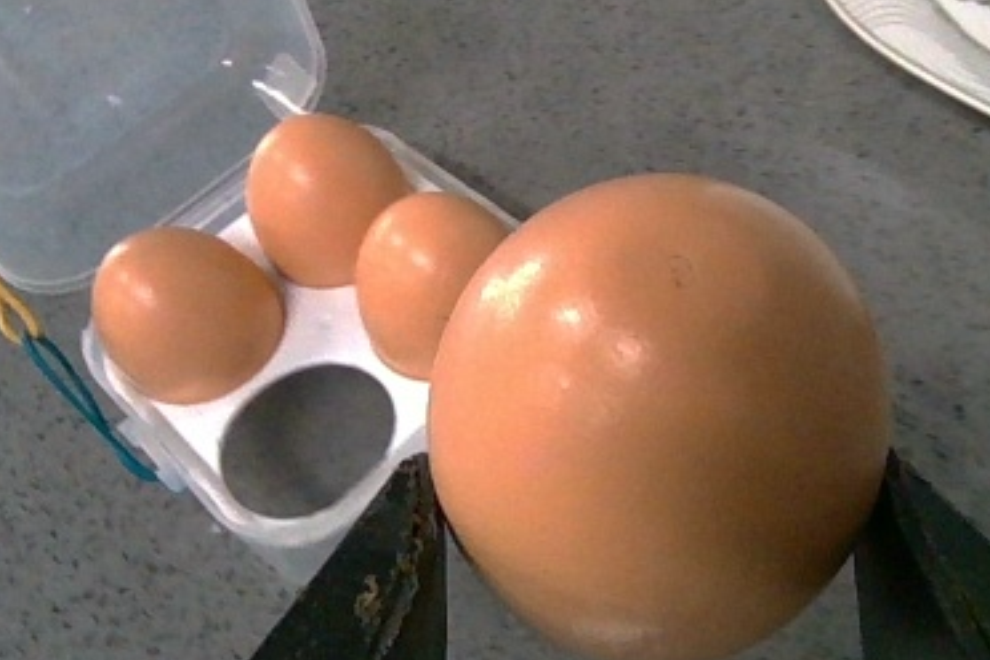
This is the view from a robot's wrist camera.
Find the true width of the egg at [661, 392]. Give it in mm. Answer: The egg at [661, 392]: about 41 millimeters.
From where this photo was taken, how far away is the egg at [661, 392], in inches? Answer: 3.2 inches from the camera.
